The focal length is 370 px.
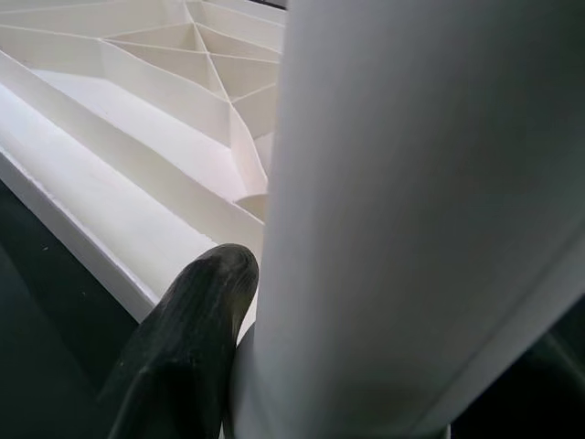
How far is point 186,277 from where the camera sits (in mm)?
73

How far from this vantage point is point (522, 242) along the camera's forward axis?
0.168 feet

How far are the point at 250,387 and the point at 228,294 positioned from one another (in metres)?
0.016

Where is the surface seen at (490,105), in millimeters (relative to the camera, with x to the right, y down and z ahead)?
(23, -12, 42)

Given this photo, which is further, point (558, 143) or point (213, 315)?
point (213, 315)

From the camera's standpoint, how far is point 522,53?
0.132 feet

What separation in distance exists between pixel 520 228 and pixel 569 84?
0.060 ft

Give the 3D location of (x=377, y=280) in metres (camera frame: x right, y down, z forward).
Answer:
(0.013, 0.010, 0.056)

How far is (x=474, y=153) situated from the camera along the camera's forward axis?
0.146 ft

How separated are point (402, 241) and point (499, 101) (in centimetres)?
2.1

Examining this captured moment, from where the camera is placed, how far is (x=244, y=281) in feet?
0.247

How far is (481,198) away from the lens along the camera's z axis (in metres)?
0.047

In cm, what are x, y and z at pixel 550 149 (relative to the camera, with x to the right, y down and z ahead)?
(3.1, -0.8, 4.4)

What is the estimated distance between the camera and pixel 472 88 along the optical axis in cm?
4.2

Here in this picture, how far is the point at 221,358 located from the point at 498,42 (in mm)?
60

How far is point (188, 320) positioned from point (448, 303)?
42 millimetres

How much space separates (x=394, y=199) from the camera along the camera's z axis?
0.162ft

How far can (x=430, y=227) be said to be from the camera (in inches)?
1.96
